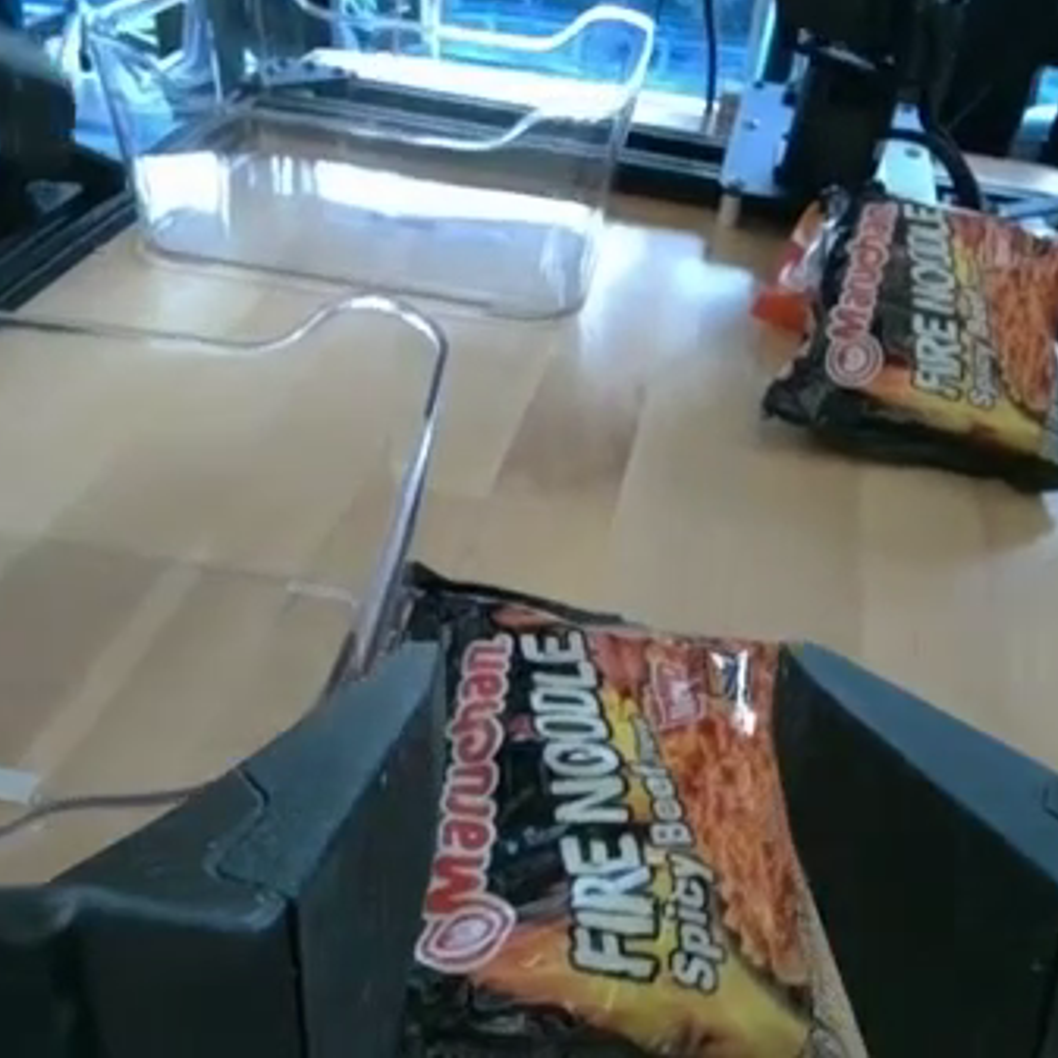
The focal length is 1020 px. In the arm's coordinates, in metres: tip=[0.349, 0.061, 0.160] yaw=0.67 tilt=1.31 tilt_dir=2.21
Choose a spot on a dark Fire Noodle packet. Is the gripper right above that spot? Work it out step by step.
Dark Fire Noodle packet: pixel (601, 839)
Spot straight below the gripper: below the image
Error right in the image ≈ 0.023 m
Error up in the image ≈ 0.071 m
Image right, in the arm's axes = (cos(yaw), sin(yaw)) = (cos(0.67), sin(0.67)) = (0.784, 0.621)
Image up, in the arm's axes = (-sin(yaw), cos(yaw)) = (-0.621, 0.784)
Move = error right × image right + error up × image up = 0.023 × (0.784, 0.621) + 0.071 × (-0.621, 0.784) = (-0.026, 0.070) m
New position = tip + move = (0.349, 0.061) + (-0.026, 0.070) = (0.323, 0.131) m
Length of the move = √((-0.026)² + 0.070²) = 0.075 m
Lined up (within 0.02 m)? 0.075 ≥ 0.02, so no
